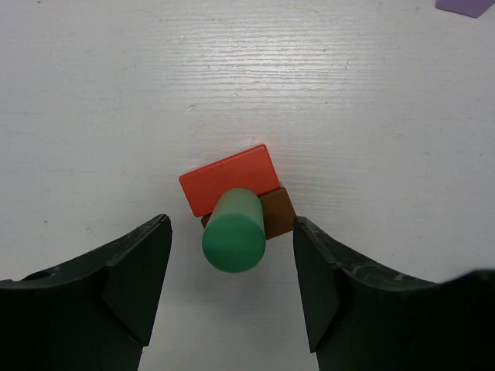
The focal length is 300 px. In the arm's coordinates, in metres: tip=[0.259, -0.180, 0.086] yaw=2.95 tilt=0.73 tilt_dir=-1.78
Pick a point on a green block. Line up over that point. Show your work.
Green block: pixel (234, 241)
Where the gripper would land: (230, 222)
Offset right in the image ≈ 0.002 m
Offset up in the image ≈ -0.005 m
Image right, in the arm's axes = (cos(yaw), sin(yaw)) = (cos(2.95), sin(2.95)) = (-0.982, 0.190)
Image up, in the arm's axes = (-sin(yaw), cos(yaw)) = (-0.190, -0.982)
Move = offset right * image right + offset up * image up = 0.002 * (-0.982, 0.190) + (-0.005) * (-0.190, -0.982) = (-0.001, 0.005) m
Goal = tip + move = (0.259, -0.180) + (-0.001, 0.005) = (0.258, -0.175) m
Length of the move = sqrt((-0.001)^2 + 0.005^2) = 0.005 m
Already lined up (within 0.02 m)? 0.005 < 0.02, so yes
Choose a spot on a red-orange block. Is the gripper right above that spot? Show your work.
Red-orange block: pixel (248, 169)
Where the gripper would land: (230, 222)
Offset right in the image ≈ 0.010 m
Offset up in the image ≈ 0.022 m
Image right, in the arm's axes = (cos(yaw), sin(yaw)) = (cos(2.95), sin(2.95)) = (-0.982, 0.190)
Image up, in the arm's axes = (-sin(yaw), cos(yaw)) = (-0.190, -0.982)
Move = offset right * image right + offset up * image up = 0.010 * (-0.982, 0.190) + 0.022 * (-0.190, -0.982) = (-0.014, -0.020) m
Goal = tip + move = (0.259, -0.180) + (-0.014, -0.020) = (0.245, -0.200) m
Length of the move = sqrt((-0.014)^2 + (-0.020)^2) = 0.024 m
Lined up (within 0.02 m)? 0.024 >= 0.02, so no
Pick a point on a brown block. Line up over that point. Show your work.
Brown block: pixel (279, 214)
Where the gripper would land: (230, 222)
Offset right in the image ≈ 0.030 m
Offset up in the image ≈ -0.007 m (measured parallel to the ground, though from here the point appears above the landing spot)
Image right, in the arm's axes = (cos(yaw), sin(yaw)) = (cos(2.95), sin(2.95)) = (-0.982, 0.190)
Image up, in the arm's axes = (-sin(yaw), cos(yaw)) = (-0.190, -0.982)
Move = offset right * image right + offset up * image up = 0.030 * (-0.982, 0.190) + (-0.007) * (-0.190, -0.982) = (-0.028, 0.013) m
Goal = tip + move = (0.259, -0.180) + (-0.028, 0.013) = (0.231, -0.167) m
Length of the move = sqrt((-0.028)^2 + 0.013^2) = 0.031 m
Already lined up (within 0.02 m)? 0.031 >= 0.02, so no
